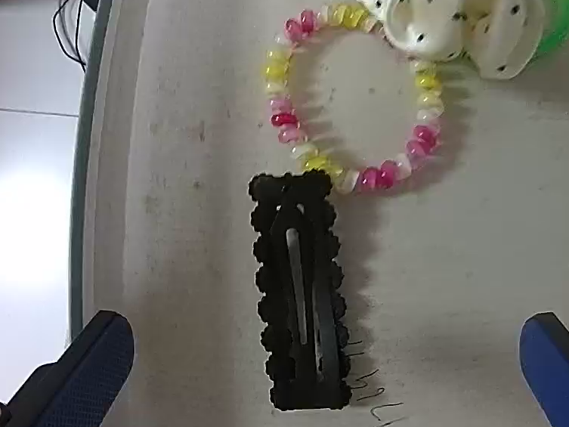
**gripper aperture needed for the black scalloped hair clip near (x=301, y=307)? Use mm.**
26 millimetres

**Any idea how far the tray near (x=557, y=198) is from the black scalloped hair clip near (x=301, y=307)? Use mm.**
101 millimetres

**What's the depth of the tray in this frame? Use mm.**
159 millimetres

